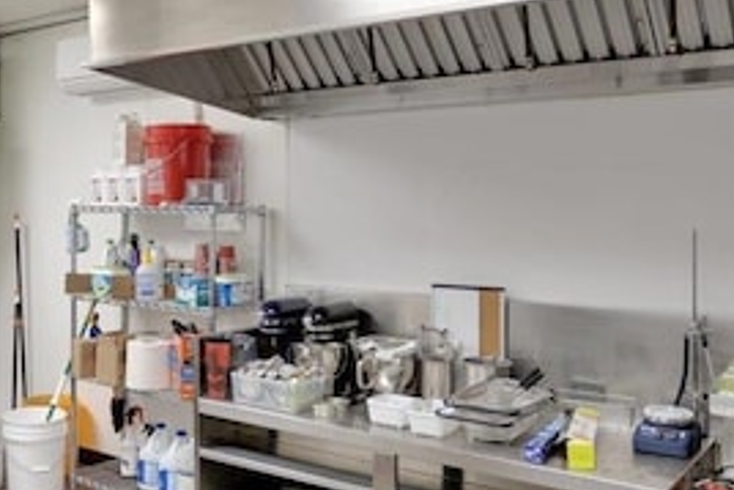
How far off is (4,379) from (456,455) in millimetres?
3228

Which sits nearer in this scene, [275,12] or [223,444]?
[275,12]

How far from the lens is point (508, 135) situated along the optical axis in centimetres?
331

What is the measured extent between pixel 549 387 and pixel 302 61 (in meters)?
1.50

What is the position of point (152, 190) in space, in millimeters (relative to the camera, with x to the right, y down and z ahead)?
(-965, -245, 3822)

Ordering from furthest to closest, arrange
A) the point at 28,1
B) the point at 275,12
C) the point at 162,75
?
the point at 28,1, the point at 162,75, the point at 275,12

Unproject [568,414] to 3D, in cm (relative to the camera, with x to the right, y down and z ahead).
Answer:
(64, 56, 305)

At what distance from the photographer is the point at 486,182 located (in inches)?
132

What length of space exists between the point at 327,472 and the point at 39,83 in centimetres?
283

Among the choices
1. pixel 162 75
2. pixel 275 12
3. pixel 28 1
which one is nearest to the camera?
pixel 275 12

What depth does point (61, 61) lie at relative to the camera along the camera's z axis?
4236 mm

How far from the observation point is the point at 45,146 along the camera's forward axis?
4.70 m

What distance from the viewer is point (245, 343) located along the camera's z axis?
3.47m

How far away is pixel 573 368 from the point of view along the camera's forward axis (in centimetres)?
321

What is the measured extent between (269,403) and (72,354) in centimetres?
152

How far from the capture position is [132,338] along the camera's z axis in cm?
402

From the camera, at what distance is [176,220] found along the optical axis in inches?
166

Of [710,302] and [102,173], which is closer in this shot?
[710,302]

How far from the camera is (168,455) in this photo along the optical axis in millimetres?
3993

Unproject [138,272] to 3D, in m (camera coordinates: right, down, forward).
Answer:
(-1.06, 0.13, 3.95)

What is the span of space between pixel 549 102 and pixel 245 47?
44.3 inches

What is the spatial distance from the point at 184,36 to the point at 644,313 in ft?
5.78

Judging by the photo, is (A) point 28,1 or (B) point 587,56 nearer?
(B) point 587,56
